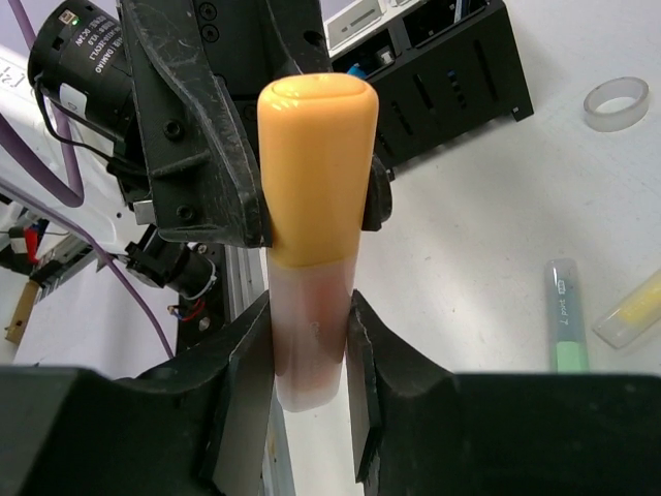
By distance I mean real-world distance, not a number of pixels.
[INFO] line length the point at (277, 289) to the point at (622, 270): 32cm.
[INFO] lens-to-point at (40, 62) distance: 19cm.
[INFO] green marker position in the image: (563, 331)
